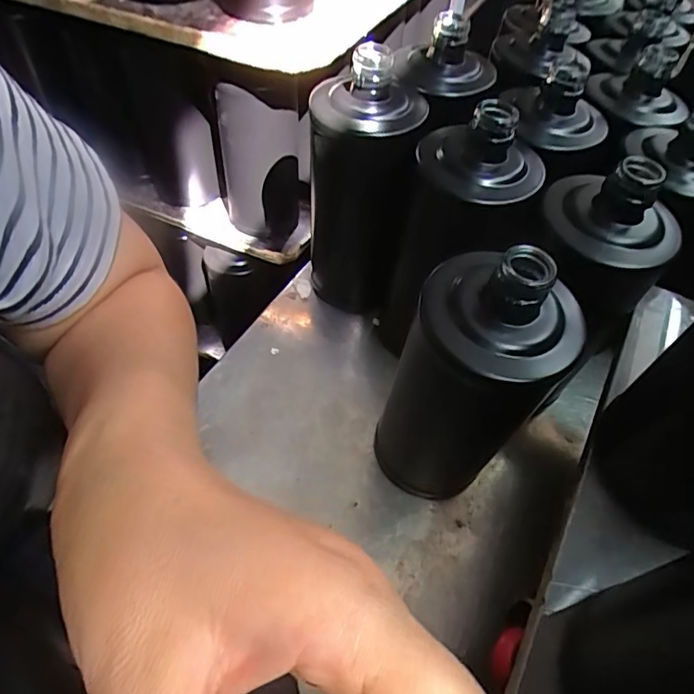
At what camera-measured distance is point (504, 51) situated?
14.29 inches

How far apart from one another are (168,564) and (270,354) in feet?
1.056

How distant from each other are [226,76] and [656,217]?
0.356 meters

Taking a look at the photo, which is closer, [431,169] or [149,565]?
[149,565]

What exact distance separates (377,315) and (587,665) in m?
0.306

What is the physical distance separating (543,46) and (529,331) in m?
0.244

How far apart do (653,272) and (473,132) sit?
5.02 inches

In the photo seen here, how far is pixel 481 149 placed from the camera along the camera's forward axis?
29.3cm

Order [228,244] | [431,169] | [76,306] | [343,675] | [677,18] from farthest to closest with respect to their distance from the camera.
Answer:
[228,244], [677,18], [431,169], [76,306], [343,675]

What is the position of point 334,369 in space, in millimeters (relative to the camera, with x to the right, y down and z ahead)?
(-11, 19, 430)

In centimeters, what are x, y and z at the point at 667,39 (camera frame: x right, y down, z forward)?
(25.7, -24.6, 40.7)

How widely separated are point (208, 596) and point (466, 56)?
0.358m

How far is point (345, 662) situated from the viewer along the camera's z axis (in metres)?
0.100

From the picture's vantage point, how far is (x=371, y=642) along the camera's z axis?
0.331 feet

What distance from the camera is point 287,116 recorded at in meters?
0.479

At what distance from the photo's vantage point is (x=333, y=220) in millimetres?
399

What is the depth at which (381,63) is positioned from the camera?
31.2 cm

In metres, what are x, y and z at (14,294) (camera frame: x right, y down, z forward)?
(-0.136, -0.022, 0.206)

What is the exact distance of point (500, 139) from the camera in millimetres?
288

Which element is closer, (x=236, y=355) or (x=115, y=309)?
(x=115, y=309)

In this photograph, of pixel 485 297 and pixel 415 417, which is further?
pixel 415 417

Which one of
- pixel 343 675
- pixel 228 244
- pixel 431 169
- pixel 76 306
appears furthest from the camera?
pixel 228 244

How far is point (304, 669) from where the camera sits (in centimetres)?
10.3
